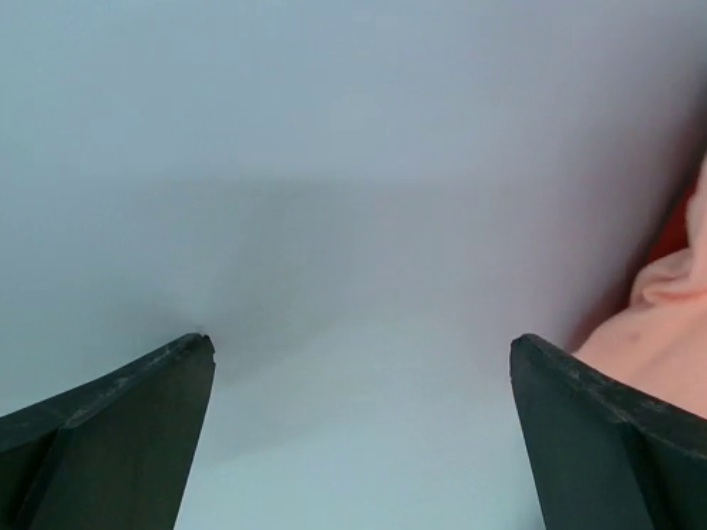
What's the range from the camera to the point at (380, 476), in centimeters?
Estimated at 23.5 cm.
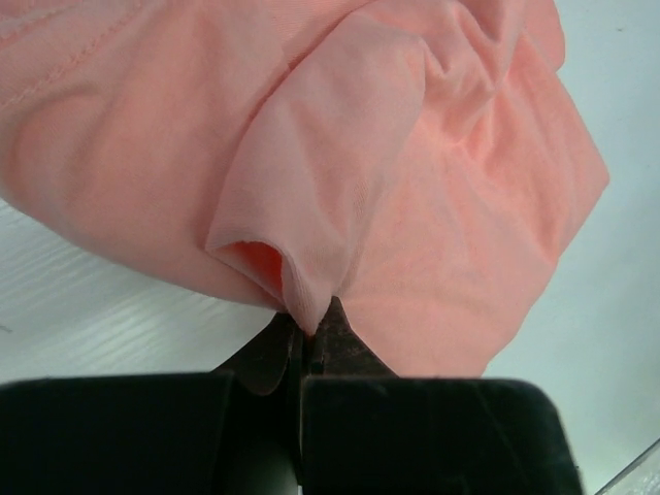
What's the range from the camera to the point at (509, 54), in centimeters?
Estimated at 18.6 cm.
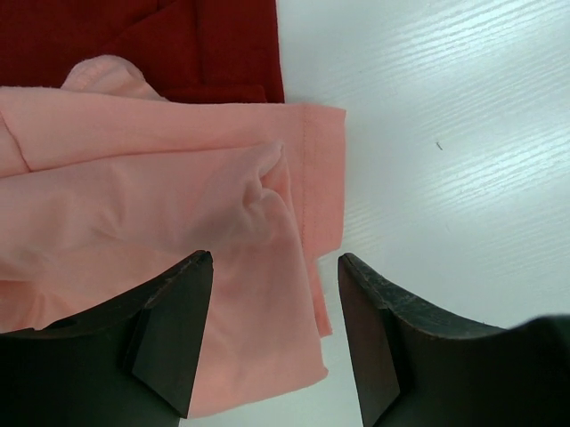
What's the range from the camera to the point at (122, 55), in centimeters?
Estimated at 19.4 cm.
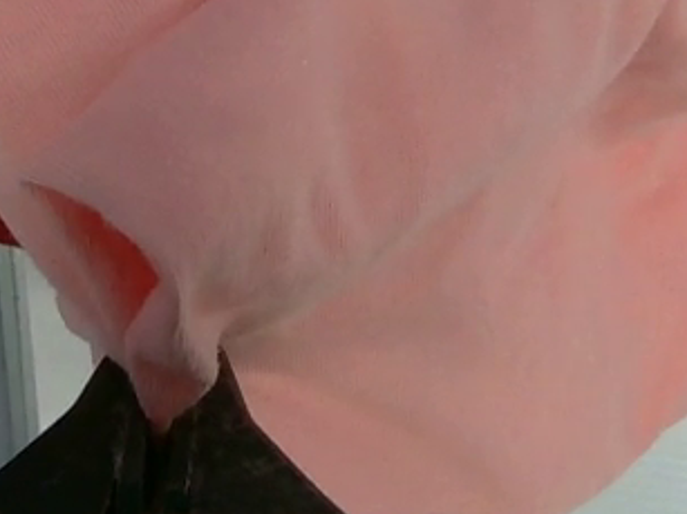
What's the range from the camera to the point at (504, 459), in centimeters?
Estimated at 23.5 cm.
